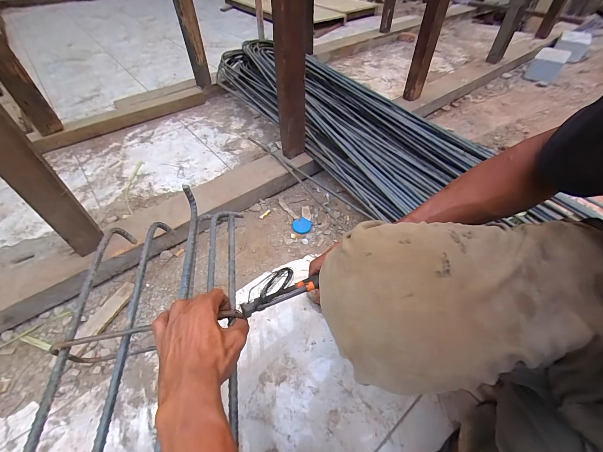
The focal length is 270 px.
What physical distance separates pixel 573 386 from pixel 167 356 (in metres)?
0.390

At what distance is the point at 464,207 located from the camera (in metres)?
0.388

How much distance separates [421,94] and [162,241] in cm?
112.4

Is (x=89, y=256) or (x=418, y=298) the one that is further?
(x=89, y=256)

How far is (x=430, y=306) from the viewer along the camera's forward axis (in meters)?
0.157

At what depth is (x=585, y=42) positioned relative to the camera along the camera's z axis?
1573 mm

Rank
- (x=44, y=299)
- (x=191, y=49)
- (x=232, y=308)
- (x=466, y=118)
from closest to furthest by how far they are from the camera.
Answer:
(x=232, y=308) < (x=44, y=299) < (x=191, y=49) < (x=466, y=118)

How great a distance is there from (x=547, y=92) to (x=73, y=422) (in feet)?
6.721

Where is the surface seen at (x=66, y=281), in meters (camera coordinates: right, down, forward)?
(-0.512, 0.121, 0.597)

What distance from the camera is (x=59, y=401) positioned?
50.0 cm

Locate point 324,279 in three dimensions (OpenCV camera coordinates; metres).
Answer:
(0.018, 0.043, 0.216)

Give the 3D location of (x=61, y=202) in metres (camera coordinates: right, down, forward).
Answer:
(-0.465, -0.045, 0.531)

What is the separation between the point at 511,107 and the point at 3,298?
1.812m

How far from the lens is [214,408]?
0.764 feet

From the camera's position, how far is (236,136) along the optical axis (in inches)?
41.36

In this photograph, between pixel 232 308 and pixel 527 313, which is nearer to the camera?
pixel 527 313

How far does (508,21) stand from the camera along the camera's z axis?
129.4 cm

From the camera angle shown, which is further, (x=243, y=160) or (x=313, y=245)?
(x=243, y=160)

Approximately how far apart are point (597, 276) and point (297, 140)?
2.412 feet

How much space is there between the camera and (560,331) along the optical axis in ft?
0.614

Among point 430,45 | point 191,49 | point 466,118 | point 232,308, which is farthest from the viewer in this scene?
point 466,118

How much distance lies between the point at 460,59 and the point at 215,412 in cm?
207.3

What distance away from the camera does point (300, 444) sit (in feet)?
1.498
